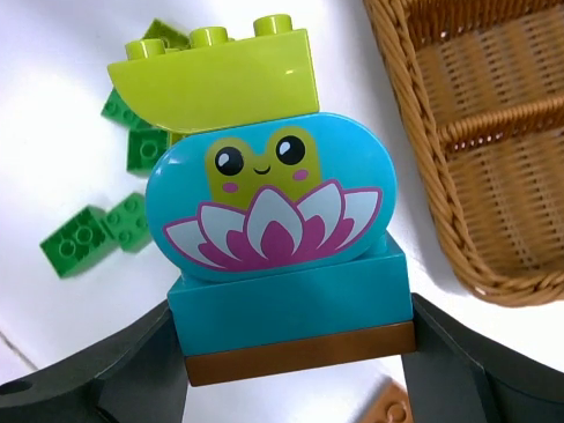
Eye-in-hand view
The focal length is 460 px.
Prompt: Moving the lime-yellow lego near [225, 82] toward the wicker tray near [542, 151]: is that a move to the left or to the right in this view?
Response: right

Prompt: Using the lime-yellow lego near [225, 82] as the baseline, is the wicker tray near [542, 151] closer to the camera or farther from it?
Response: farther

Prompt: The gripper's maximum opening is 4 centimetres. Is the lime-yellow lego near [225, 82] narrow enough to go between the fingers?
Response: yes

